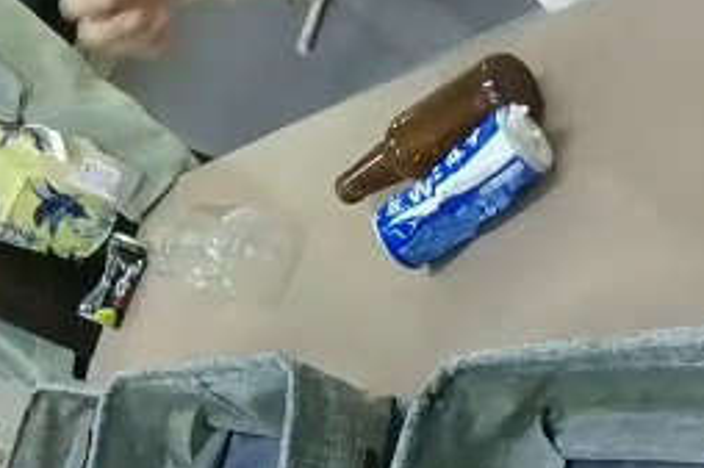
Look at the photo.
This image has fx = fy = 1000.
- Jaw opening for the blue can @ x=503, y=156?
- About 5.1 cm
